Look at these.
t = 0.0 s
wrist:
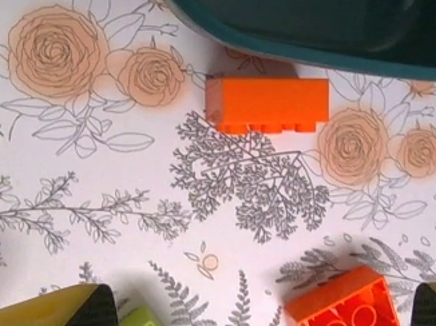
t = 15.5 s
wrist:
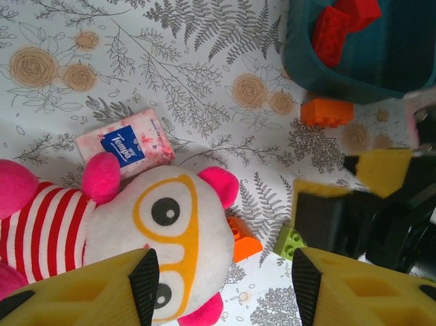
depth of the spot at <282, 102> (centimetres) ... 30.8
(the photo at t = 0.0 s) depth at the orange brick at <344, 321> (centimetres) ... 25.1
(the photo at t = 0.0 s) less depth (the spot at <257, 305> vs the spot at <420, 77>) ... spot at <420, 77>
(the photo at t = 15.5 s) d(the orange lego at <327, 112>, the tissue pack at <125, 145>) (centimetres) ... 21.0
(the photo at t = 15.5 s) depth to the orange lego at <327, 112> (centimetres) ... 28.5
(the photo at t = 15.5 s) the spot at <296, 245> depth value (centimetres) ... 27.5
